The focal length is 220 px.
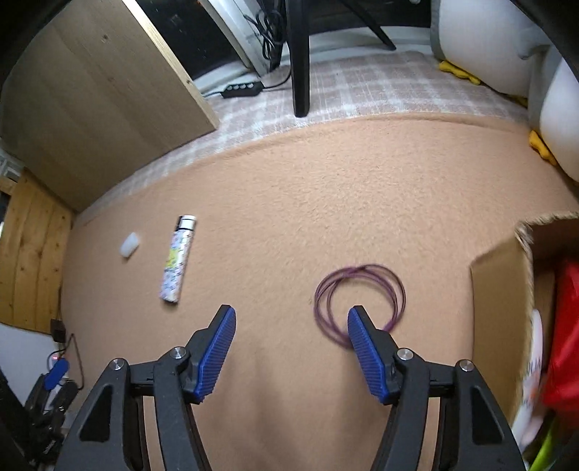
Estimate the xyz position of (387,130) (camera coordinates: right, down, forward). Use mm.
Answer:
(81, -101, 155)

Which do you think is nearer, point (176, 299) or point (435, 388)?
point (435, 388)

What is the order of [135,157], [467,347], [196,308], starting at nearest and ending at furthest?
[467,347]
[196,308]
[135,157]

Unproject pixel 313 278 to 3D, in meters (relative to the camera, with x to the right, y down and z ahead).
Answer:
(0.015, 0.018, 0.146)

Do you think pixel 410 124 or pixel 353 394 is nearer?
pixel 353 394

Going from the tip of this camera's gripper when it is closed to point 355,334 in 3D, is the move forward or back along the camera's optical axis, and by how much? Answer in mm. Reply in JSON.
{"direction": "back", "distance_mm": 30}

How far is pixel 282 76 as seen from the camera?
22.8 centimetres

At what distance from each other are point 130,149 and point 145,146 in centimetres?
3.6

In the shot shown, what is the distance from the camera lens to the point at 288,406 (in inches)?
4.98

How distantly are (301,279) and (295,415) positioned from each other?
97mm

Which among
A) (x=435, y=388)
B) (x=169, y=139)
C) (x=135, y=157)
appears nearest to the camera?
(x=435, y=388)

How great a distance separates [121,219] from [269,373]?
1.042ft

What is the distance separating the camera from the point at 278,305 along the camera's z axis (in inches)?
5.88

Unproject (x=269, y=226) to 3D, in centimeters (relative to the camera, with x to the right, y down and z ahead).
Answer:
(-1.6, -1.9, 16.9)

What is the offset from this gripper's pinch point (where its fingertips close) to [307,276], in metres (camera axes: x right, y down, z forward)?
(0.010, -0.020, 0.018)

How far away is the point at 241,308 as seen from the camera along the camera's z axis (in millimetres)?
159

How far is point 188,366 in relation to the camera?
0.226 ft

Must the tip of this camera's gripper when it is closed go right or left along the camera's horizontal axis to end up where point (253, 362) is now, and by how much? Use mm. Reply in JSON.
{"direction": "left", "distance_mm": 27}

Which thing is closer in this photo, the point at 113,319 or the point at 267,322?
the point at 267,322

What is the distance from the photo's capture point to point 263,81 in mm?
240

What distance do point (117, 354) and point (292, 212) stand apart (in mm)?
287

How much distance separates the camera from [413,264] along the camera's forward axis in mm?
124

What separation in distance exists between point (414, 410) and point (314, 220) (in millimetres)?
132

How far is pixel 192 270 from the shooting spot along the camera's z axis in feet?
0.613

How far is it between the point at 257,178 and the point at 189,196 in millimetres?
86

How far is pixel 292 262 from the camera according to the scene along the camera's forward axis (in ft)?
0.506

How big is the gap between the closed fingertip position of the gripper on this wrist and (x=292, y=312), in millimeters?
16
